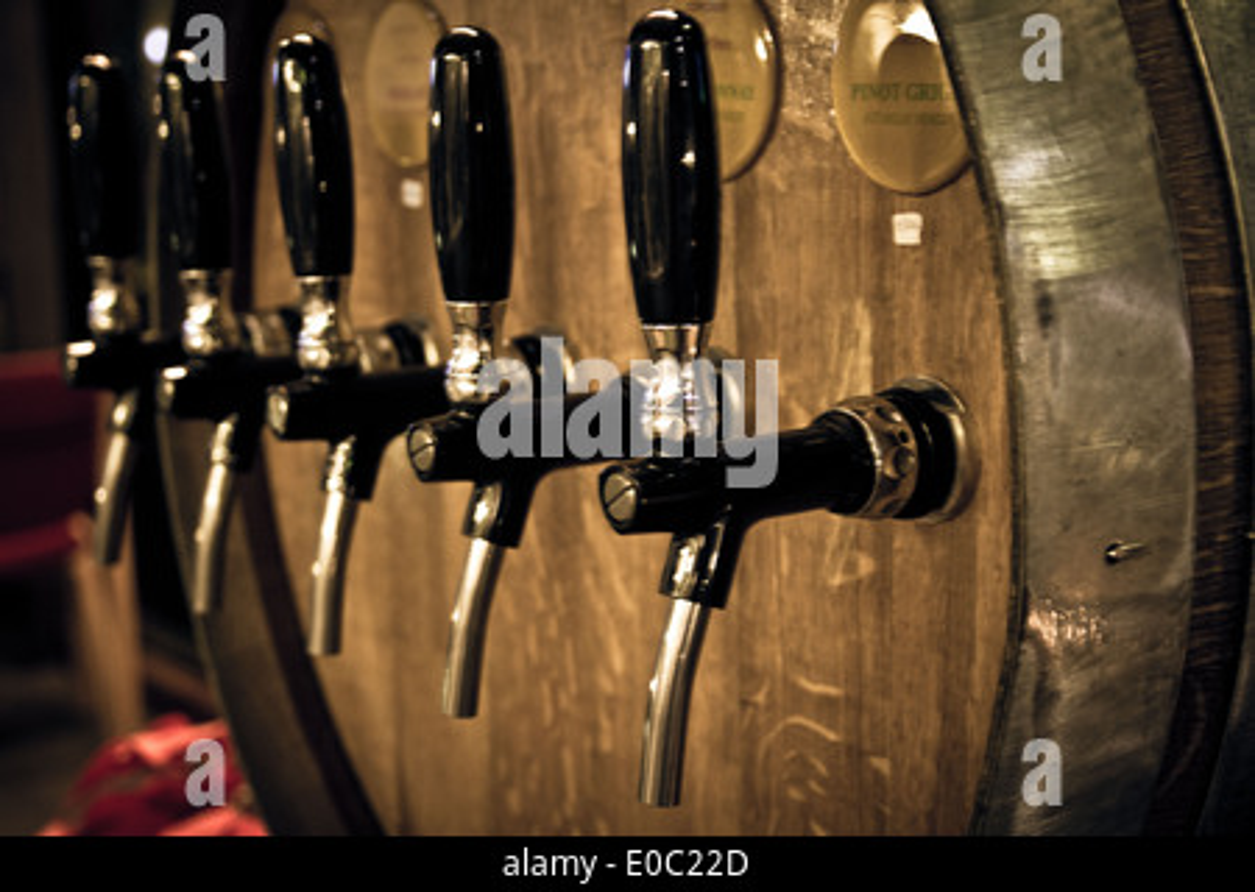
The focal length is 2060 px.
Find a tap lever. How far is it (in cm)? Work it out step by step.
Pixel: (673, 213)
Edge pixels: (662, 12), (679, 441)
Size in the image = sqrt((679 - 662)**2 + (441 - 12)**2) = 429 px
Real size ~ 13.8 cm
Distance = focal length * real size / size in the image = 2060 * 13.8 / 429 = 66.3 cm
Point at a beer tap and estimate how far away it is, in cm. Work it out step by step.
Pixel: (701, 486)
Edge pixels: (673, 12), (679, 798)
Size in the image = sqrt((679 - 673)**2 + (798 - 12)**2) = 786 px
Real size ~ 25.9 cm
Distance = focal length * real size / size in the image = 2060 * 25.9 / 786 = 67.9 cm
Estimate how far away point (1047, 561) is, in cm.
64.0
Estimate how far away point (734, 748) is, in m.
0.873
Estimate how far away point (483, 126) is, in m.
0.725
